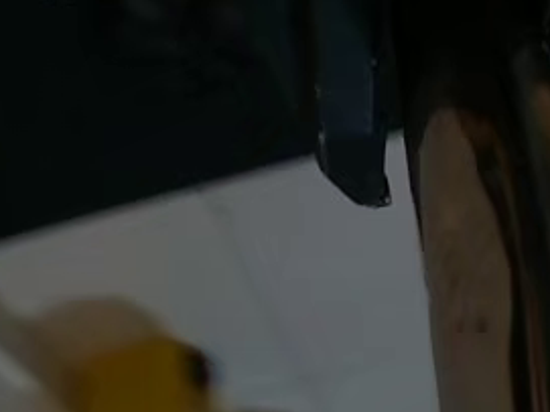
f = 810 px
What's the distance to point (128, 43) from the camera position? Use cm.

83.4 cm, roughly.

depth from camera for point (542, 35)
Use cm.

It's about 7.3 cm away.

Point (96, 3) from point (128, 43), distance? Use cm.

roughly 4.8 cm

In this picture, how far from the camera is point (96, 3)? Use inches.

Approximately 32.0 in.

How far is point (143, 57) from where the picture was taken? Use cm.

84.8 cm from the camera.

